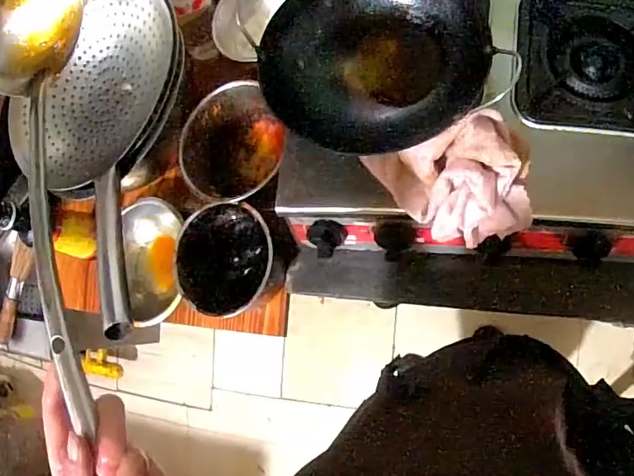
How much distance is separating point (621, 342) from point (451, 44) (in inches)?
40.88

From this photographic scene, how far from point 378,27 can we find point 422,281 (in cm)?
29.3

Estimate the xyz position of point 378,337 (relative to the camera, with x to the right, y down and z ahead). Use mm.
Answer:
(163, 267, 1379)

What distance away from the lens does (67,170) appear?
2.060 feet

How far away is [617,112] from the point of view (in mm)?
464

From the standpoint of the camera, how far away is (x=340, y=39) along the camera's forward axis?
0.517 m

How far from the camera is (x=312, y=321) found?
1.454 m

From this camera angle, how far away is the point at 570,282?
0.529m

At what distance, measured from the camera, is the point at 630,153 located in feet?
1.520

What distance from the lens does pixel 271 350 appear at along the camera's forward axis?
1509mm

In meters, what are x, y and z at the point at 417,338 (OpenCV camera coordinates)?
(0.272, 0.274, 1.382)

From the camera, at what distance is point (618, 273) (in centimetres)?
50.0

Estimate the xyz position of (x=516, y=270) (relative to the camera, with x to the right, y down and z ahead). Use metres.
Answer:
(0.223, 0.036, 0.548)

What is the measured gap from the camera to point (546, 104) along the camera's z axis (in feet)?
1.625
